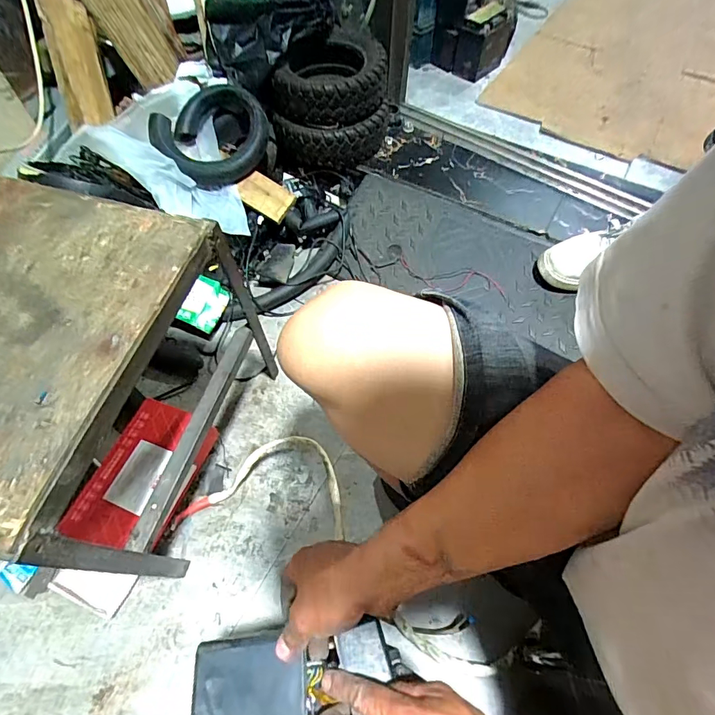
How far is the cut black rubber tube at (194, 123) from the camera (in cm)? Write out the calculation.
Edge pixels: (148, 136), (270, 136)
Actual size: about 24.6 cm
Size in the image = 270 - 148 = 122 px
Focal length: about 430 px
Depth = focal length * actual size / size in the image = 430 * 24.6 / 122 = 86.7 cm
